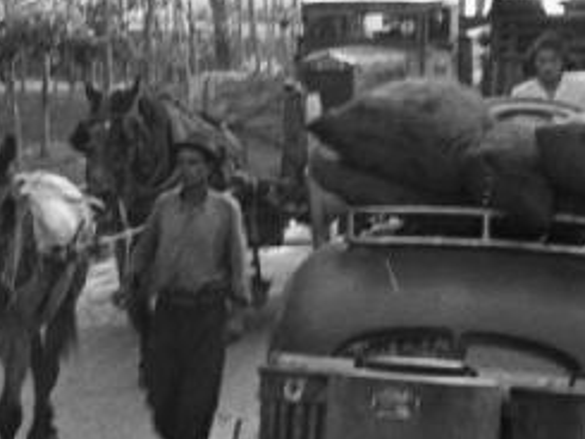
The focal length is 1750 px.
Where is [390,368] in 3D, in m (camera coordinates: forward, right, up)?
(4.77, 0.26, -0.40)

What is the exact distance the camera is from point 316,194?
42.0 ft

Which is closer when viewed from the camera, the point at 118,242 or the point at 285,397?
the point at 285,397

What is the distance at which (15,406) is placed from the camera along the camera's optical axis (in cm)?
962

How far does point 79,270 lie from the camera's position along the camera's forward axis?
1059cm

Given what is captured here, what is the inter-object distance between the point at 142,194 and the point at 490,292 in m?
7.74

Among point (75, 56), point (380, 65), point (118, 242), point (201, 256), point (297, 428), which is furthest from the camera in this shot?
point (75, 56)

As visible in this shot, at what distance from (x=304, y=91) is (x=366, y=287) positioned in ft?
31.1

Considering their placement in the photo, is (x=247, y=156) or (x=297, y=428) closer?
(x=297, y=428)

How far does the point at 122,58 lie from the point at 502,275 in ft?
100

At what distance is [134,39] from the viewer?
40.5 metres

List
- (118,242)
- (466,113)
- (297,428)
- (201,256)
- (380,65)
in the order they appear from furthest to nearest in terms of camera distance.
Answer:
(380,65) > (118,242) > (201,256) > (466,113) > (297,428)

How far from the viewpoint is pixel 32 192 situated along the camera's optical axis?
997 centimetres

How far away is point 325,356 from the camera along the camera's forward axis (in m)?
5.06

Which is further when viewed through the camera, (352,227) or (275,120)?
(275,120)

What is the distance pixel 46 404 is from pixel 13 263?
146 cm

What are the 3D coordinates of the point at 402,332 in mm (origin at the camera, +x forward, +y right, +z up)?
(5097, 314, -325)

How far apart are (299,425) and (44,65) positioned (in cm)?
2785

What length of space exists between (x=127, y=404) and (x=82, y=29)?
68.7ft

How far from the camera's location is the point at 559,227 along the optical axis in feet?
18.3

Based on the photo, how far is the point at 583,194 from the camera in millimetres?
5362

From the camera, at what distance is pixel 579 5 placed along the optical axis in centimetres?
1822

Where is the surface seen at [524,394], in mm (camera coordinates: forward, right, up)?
(4535, 587, -445)
